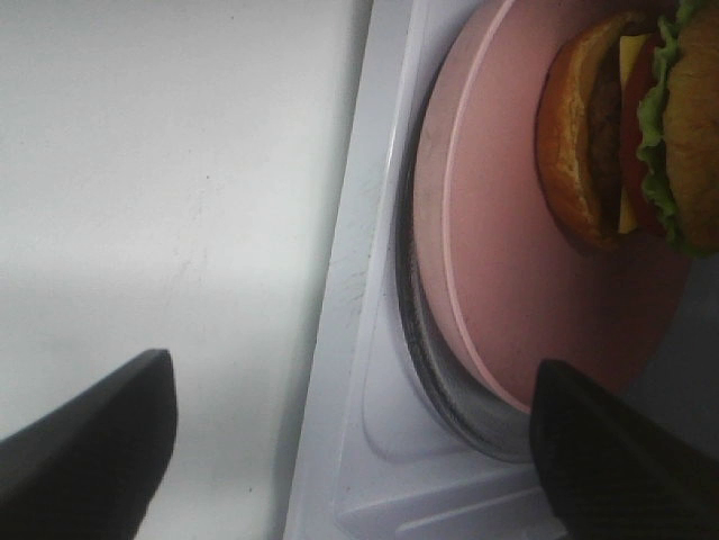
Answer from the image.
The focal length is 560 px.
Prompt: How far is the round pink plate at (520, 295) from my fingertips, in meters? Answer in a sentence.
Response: The distance from the fingertips to the round pink plate at (520, 295) is 0.166 m.

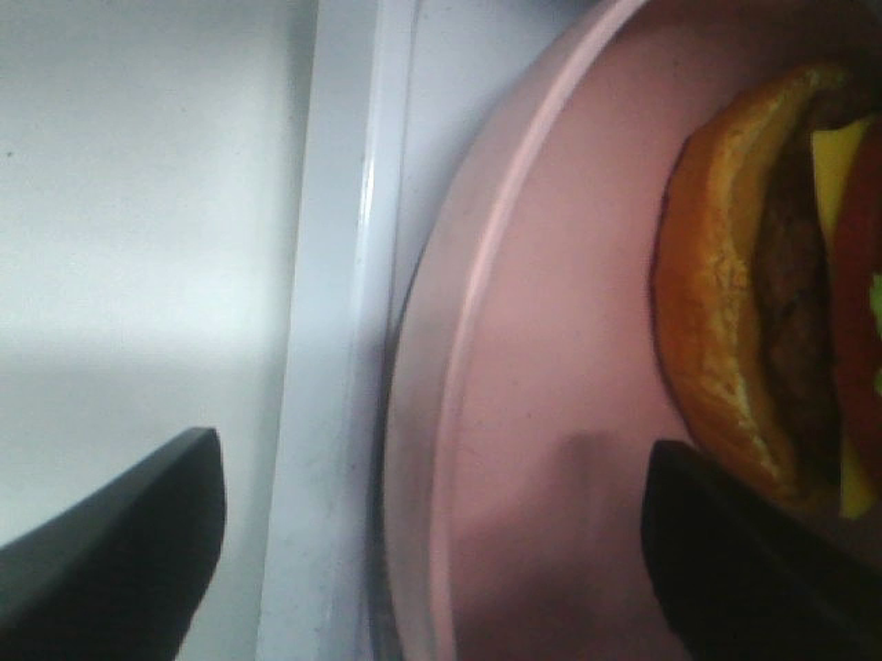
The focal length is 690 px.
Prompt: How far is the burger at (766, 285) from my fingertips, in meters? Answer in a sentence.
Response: The distance from the fingertips to the burger at (766, 285) is 0.079 m.

